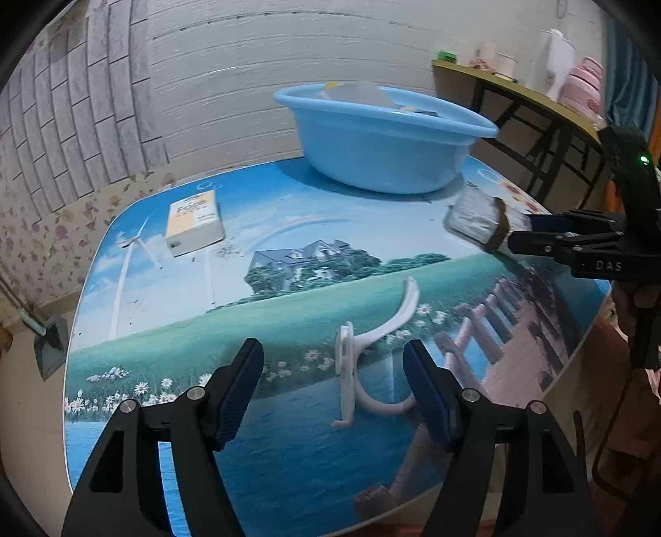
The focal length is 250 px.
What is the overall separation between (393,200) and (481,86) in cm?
85.0

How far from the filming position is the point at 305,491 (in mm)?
84

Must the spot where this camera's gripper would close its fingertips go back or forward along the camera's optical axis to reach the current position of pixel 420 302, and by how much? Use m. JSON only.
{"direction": "forward", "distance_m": 0.027}

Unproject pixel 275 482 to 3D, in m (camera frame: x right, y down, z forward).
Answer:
(-0.026, 0.095, 0.086)

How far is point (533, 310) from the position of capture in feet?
0.502

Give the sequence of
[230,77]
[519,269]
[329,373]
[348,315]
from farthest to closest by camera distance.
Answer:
1. [230,77]
2. [519,269]
3. [348,315]
4. [329,373]

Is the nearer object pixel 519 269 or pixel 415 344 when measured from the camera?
pixel 415 344

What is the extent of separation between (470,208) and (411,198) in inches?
2.72

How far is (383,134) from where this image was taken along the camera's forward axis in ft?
0.580

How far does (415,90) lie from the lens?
68.5 centimetres

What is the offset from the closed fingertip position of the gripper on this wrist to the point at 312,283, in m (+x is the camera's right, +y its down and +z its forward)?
(-0.012, -0.030, 0.036)

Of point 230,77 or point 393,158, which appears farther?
point 230,77

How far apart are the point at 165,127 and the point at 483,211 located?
768 mm

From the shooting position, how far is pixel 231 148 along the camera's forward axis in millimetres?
645

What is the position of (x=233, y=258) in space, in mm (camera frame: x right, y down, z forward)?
(-75, -14, 182)

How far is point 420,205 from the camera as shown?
0.786 feet

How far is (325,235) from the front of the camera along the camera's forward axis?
0.201 m

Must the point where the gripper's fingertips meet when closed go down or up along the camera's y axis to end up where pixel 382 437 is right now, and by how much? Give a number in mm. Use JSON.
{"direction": "down", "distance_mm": 43}

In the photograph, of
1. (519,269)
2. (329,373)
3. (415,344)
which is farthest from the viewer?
(519,269)

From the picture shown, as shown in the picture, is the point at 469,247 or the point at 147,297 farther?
the point at 469,247

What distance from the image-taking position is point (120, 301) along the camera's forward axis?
0.491ft

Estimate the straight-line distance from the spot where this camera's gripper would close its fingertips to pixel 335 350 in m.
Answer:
0.007

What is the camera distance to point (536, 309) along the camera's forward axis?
0.154 metres

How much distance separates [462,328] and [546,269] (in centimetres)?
14.3

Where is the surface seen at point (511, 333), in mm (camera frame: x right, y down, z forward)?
(124, 39, 140)

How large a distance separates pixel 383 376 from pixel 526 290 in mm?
149

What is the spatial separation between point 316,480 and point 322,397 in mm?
44
